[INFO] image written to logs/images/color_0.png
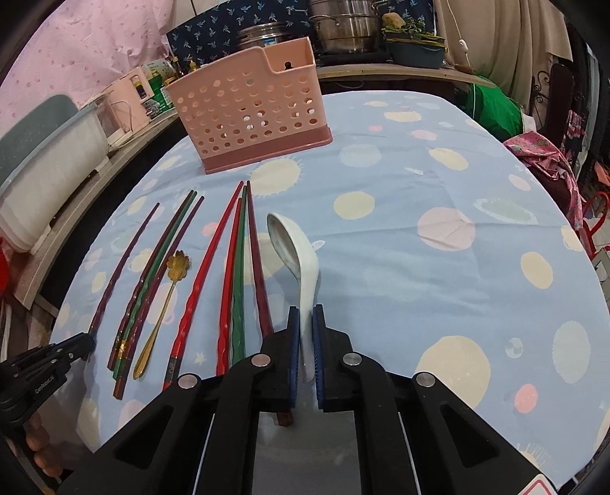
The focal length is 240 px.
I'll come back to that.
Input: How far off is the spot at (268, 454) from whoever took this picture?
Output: 9.2 centimeters
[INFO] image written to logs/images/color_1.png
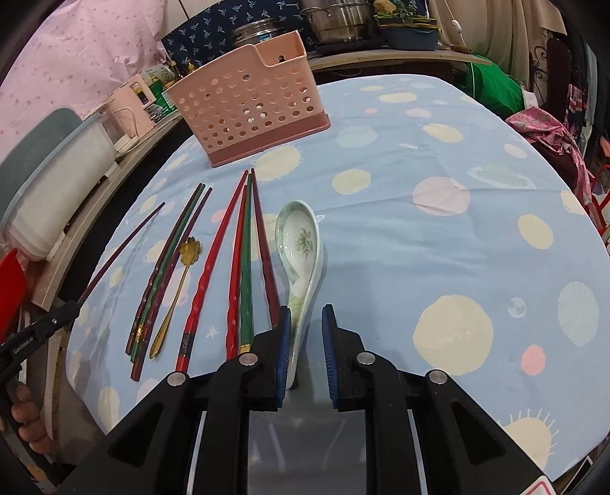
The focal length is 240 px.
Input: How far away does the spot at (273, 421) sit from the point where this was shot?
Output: 10.7 centimeters
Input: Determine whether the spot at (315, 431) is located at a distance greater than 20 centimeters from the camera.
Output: No
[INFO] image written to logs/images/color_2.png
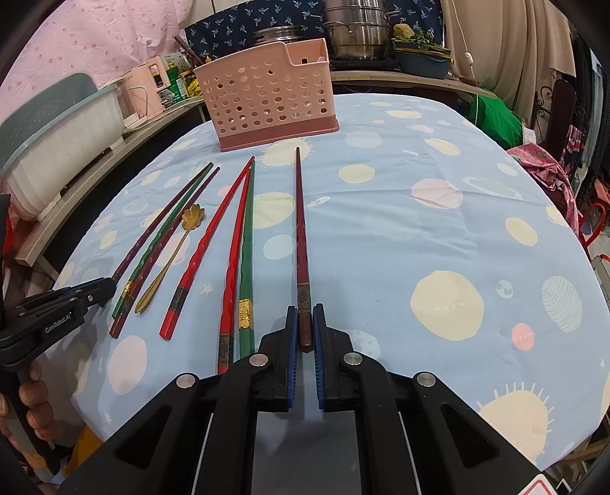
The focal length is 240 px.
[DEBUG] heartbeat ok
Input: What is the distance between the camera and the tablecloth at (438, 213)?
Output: 16.3 centimeters
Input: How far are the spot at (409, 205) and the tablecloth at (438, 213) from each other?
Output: 2.4 centimeters
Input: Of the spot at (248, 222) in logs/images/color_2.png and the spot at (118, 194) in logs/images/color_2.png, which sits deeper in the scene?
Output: The spot at (118, 194) in logs/images/color_2.png
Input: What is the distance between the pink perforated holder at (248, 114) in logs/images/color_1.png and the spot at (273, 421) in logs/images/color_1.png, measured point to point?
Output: 31.5 centimeters
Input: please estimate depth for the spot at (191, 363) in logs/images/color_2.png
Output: 11.8 centimeters
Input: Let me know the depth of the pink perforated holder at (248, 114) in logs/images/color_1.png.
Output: 25.5 centimeters
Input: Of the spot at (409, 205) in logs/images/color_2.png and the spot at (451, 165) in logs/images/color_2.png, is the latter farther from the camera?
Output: Yes
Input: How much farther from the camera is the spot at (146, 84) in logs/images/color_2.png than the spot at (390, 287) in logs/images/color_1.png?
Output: 40.7 centimeters
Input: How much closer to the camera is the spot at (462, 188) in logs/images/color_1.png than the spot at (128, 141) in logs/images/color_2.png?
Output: 26.0 centimeters
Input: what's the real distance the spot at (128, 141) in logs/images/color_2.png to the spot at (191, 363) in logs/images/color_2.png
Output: 60.1 centimeters
